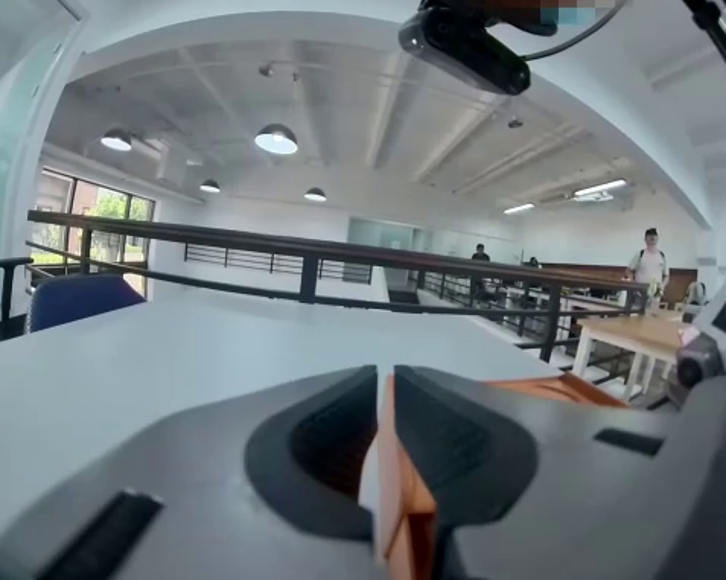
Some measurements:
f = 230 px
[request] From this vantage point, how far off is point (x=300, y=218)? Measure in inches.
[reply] 235.2
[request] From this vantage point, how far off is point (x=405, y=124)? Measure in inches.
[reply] 148.9
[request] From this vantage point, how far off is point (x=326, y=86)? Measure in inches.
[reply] 116.3
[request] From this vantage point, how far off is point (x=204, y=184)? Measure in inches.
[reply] 199.8
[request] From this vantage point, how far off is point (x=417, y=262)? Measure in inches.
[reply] 38.2
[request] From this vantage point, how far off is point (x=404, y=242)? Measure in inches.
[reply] 243.3
